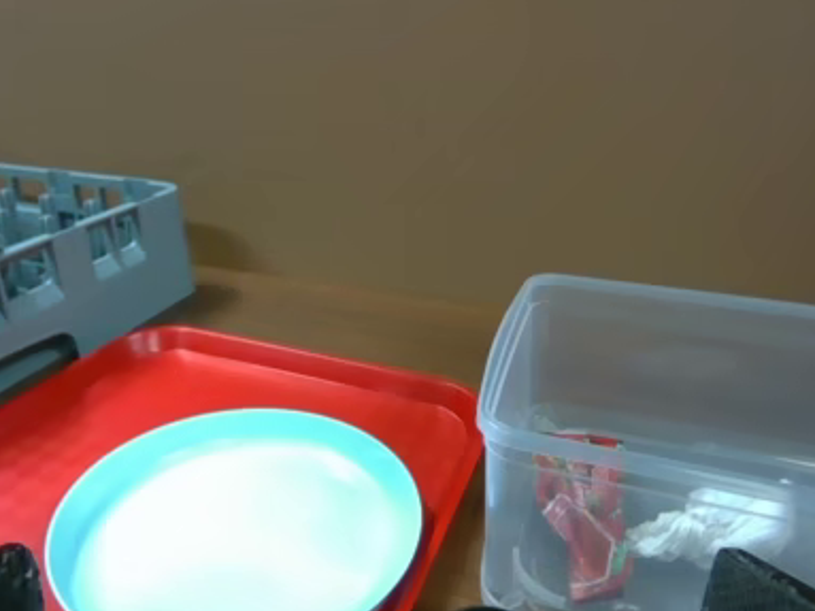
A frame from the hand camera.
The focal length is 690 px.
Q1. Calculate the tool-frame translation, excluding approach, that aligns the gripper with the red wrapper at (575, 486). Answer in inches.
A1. 3.2 inches to the right; 4.0 inches down

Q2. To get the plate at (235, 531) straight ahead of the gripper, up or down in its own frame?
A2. down

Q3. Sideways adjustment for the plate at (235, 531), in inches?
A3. 2.9 inches to the left

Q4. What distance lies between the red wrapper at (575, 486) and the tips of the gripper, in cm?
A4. 20.1 centimetres

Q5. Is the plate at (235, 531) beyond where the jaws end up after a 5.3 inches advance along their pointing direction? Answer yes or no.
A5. yes

